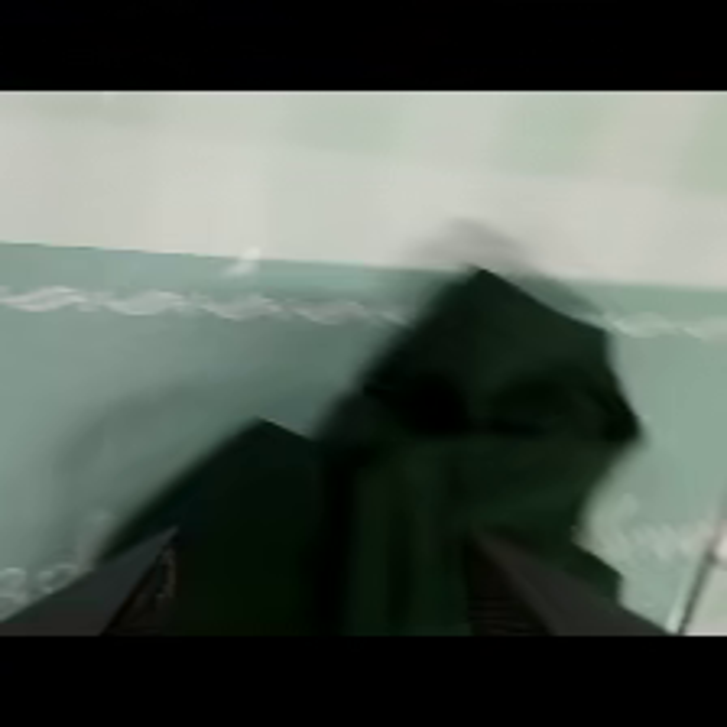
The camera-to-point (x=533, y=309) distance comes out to 31.1 centimetres.
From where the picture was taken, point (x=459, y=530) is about 30.3 centimetres away.
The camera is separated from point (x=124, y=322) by 28.3 centimetres.
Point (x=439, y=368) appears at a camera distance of 30.7 centimetres.
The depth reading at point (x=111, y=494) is 31.8 centimetres.
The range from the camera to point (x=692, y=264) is 33.5 centimetres.
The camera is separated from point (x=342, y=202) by 28.1 centimetres.
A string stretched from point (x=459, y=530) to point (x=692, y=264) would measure 16.2 centimetres.
